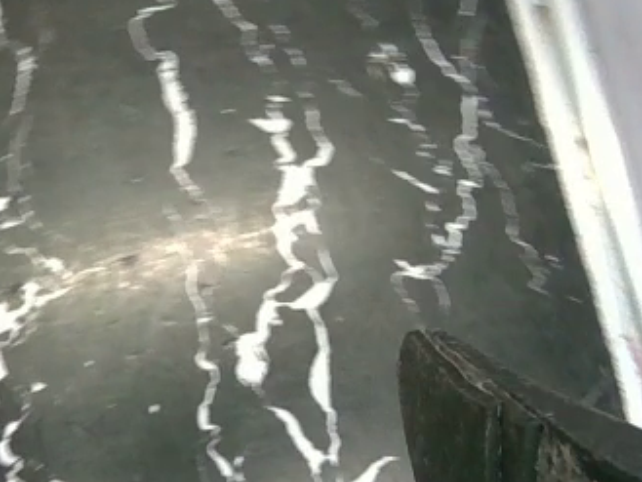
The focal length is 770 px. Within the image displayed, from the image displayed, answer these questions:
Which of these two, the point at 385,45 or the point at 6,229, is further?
the point at 385,45

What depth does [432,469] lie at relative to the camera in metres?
0.13

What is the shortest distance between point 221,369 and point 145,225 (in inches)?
2.56

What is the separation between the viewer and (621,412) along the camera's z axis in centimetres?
32.1

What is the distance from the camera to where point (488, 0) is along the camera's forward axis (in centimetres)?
33.3

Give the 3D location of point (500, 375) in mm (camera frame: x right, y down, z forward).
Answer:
(26, 20, 117)

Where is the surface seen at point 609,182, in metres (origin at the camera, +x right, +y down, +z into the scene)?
(0.116, -0.024, 0.332)

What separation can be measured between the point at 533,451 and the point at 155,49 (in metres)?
0.26

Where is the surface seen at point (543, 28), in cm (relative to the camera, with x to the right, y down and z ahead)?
(9.1, -8.9, 33.6)

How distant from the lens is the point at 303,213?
0.31 metres

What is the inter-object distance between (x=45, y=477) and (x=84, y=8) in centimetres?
19.0

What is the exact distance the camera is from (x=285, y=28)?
32.0 cm

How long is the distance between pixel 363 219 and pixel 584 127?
10.0cm

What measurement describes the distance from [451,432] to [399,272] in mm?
196

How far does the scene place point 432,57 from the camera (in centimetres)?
32.7

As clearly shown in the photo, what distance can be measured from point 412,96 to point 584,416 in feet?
0.78

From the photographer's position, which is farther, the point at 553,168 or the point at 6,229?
the point at 553,168

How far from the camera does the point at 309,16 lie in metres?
0.32

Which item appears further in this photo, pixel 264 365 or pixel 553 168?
pixel 553 168

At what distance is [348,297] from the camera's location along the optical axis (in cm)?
31.1

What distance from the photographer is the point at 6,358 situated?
11.38 inches
